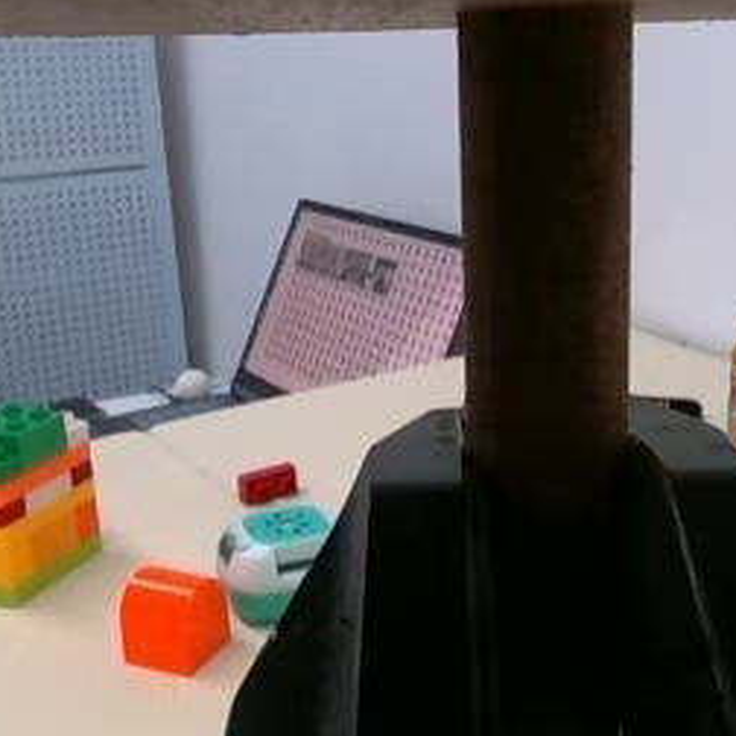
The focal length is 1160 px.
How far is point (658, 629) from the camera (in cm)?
6.8
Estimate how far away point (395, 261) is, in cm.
106.1
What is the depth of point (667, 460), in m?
0.08
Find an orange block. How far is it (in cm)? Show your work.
Position in the image: (173, 614)
Edges: (121, 622), (226, 622)
Size in pixels = 226 - 121 = 105 px
Actual size ≈ 4.1 cm
Depth = focal length * actual size / size in pixels = 1160 * 4.1 / 105 = 45.3 cm
